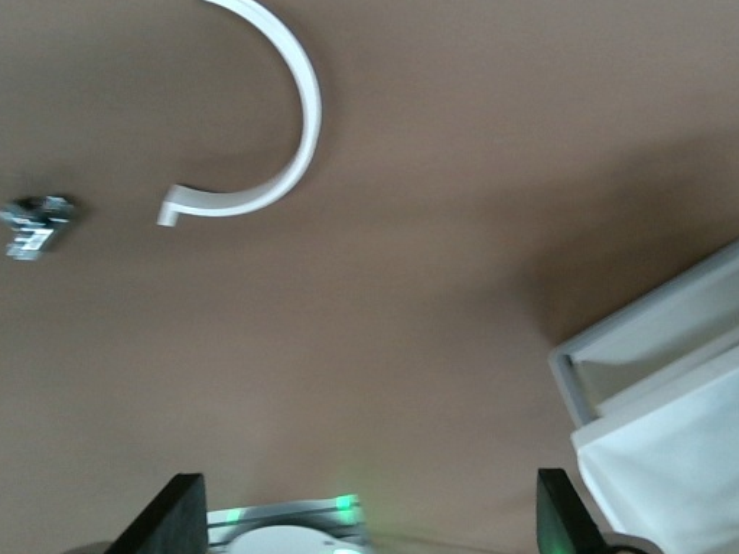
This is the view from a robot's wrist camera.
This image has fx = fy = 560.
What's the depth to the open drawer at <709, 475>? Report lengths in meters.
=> 0.369 meters
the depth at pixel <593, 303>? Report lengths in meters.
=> 0.501 meters
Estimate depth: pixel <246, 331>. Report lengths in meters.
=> 0.519 meters
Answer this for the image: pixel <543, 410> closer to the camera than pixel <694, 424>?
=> No
